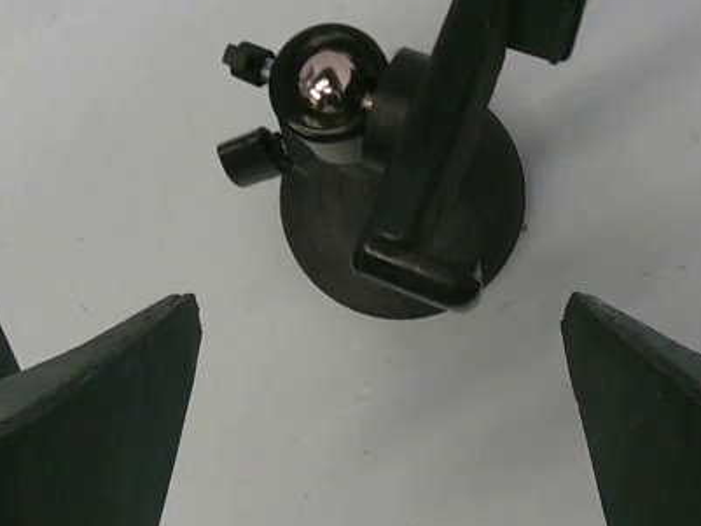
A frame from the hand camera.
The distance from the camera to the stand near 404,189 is 0.14 m.
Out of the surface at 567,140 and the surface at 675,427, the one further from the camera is the surface at 567,140.
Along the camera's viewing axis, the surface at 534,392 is 0.31 m out.
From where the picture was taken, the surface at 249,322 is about 0.33 m away.
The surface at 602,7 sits 0.31 m from the camera.
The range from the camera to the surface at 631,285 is 0.30 m.
